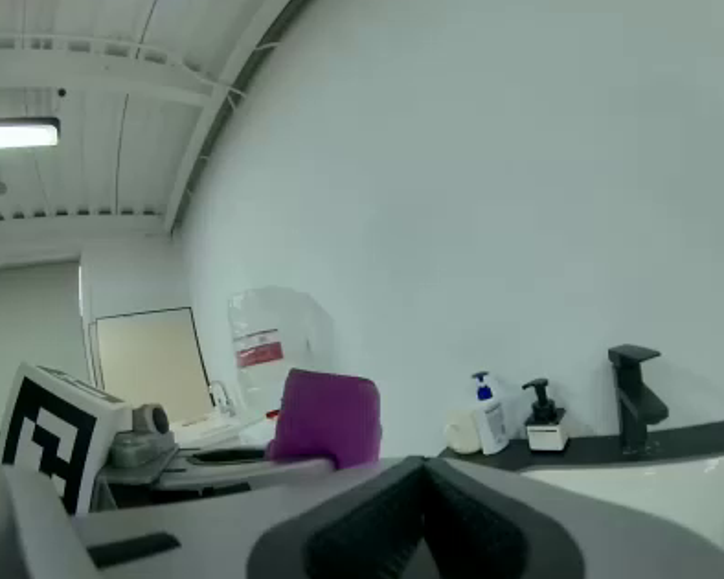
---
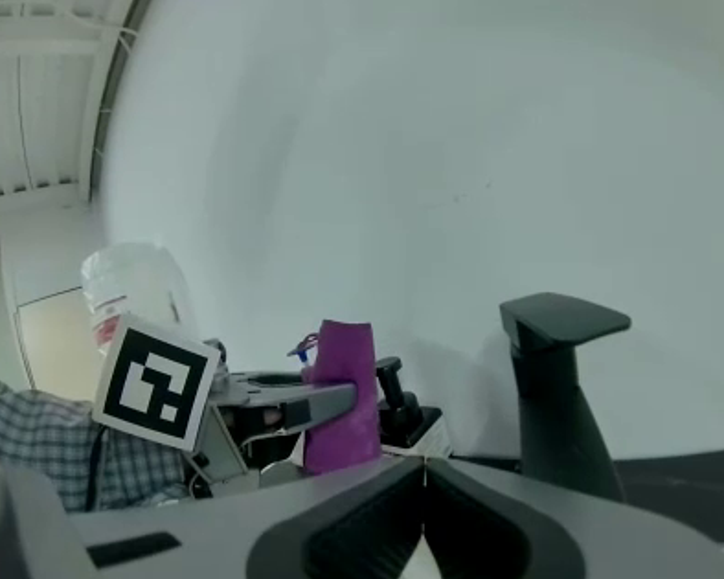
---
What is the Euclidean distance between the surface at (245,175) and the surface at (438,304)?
Around 384 mm.

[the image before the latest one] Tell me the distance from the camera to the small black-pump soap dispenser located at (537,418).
Around 438 mm.

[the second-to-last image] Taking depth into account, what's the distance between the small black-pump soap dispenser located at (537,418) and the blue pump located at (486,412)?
Around 107 mm.

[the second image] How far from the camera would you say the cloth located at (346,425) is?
Around 241 mm.

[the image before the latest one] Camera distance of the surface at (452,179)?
Around 622 mm.

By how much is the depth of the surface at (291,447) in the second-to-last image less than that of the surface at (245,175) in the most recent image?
297 mm.

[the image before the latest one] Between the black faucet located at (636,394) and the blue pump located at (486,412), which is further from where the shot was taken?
The blue pump.

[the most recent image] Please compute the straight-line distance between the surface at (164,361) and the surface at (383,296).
Around 221 mm.

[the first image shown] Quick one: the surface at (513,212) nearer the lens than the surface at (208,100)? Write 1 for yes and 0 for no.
1

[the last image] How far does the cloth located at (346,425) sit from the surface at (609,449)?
Around 262 mm.

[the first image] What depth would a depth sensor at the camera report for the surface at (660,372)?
Around 305 mm.

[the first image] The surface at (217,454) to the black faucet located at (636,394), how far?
Around 525 mm.

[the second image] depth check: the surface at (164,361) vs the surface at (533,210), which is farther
The surface at (533,210).

